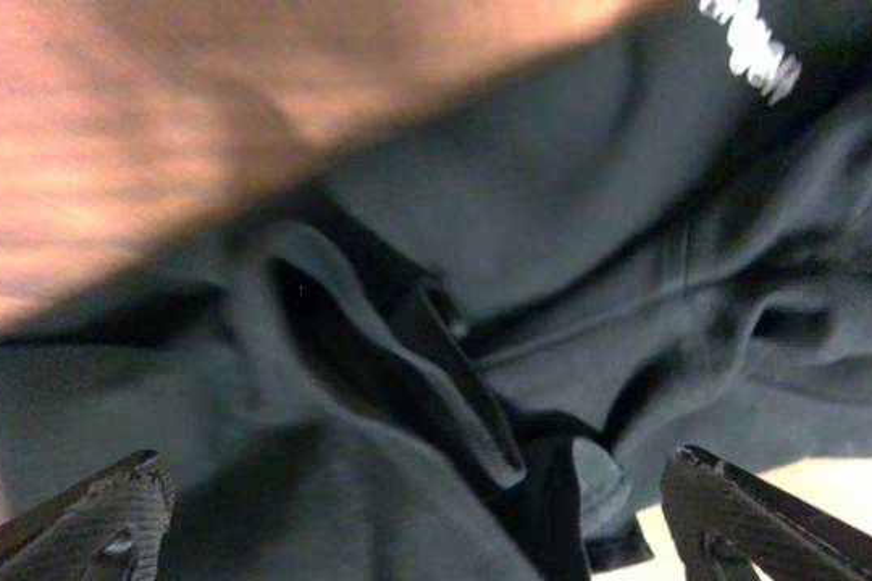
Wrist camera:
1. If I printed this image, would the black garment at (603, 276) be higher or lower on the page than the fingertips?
Higher
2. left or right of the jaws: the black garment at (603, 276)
Right
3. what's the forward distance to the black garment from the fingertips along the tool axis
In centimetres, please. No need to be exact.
About 9 centimetres
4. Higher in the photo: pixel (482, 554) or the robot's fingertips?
The robot's fingertips
